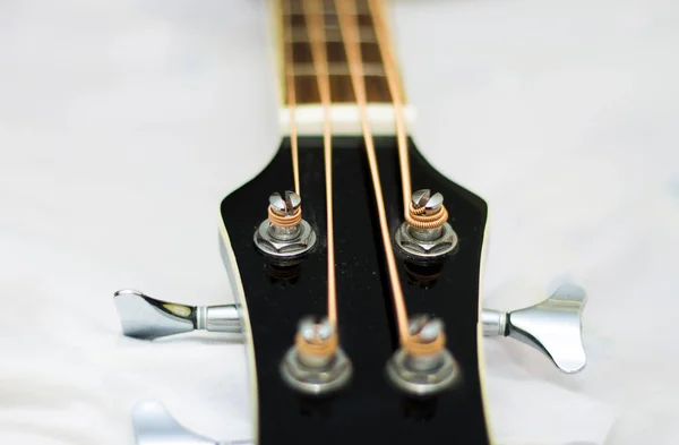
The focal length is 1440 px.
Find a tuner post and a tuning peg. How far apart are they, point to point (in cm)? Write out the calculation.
Tuner post: at (316, 359), depth ≈ 35.9 cm
Tuning peg: at (171, 316), depth ≈ 40.7 cm
Offset across the image ≈ 4.2 cm
Depth offset = 40.7 - 35.9 = 4.8 cm
Total distance = sqrt(offset across the image^2 + depth offset^2) = sqrt(4.2^2 + 4.8^2) = 6.4 cm
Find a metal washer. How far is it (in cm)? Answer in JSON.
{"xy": [422, 376], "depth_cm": 36.1}
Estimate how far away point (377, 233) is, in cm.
41.6
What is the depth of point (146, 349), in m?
0.437
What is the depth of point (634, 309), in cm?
47.1
